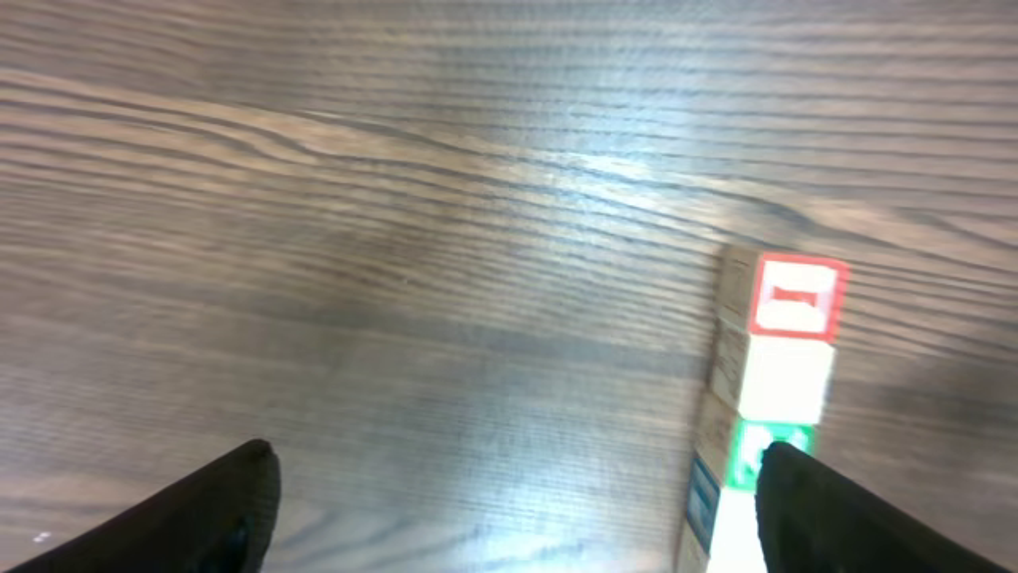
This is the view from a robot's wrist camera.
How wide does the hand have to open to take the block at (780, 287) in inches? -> 1.1 inches
